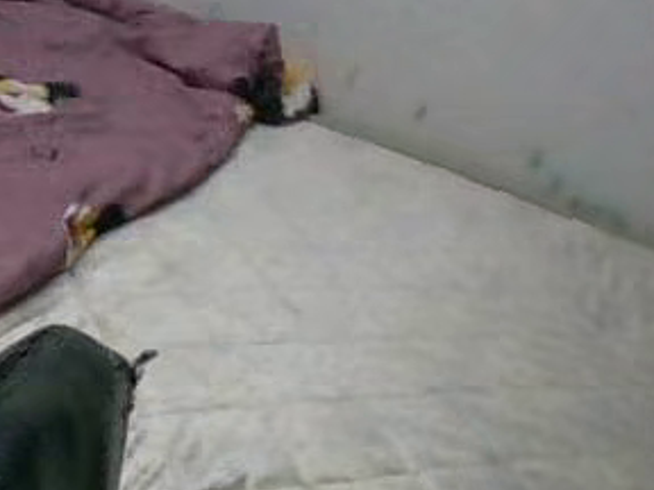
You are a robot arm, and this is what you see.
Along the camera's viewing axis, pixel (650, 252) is 1.33 metres out.
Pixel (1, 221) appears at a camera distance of 0.87 metres.
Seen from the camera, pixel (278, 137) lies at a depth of 1.35 metres.
